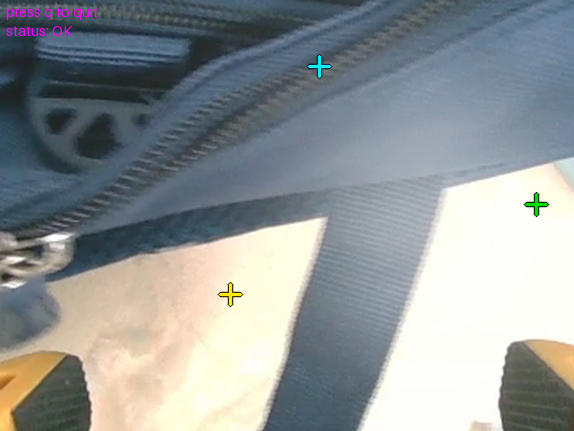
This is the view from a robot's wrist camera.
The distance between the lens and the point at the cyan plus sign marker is four inches.
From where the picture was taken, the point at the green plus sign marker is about twelve inches away.
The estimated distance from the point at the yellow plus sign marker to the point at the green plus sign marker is six inches.
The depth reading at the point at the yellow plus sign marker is nine inches.
